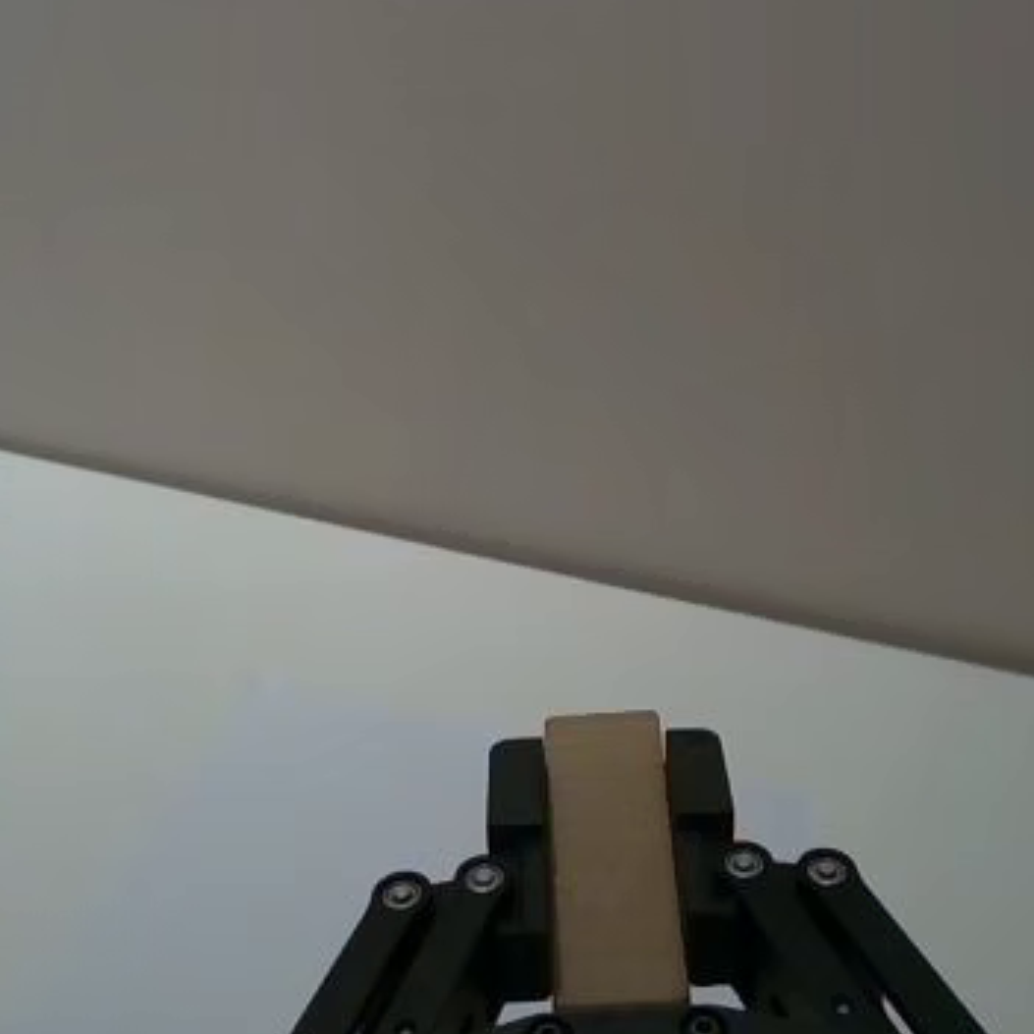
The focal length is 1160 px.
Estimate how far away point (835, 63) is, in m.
0.35
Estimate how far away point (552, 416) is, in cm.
45.7
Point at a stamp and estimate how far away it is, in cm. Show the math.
Position in the image: (608, 849)
Endpoints: (552, 865), (673, 857)
Apparent size = √((673 − 552)² + (865 − 857)²) = 121 px
True size ≈ 1.6 cm
Distance = focal length × true size ÷ apparent size = 1160 × 1.6 ÷ 121 = 15.3 cm
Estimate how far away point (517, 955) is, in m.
0.14
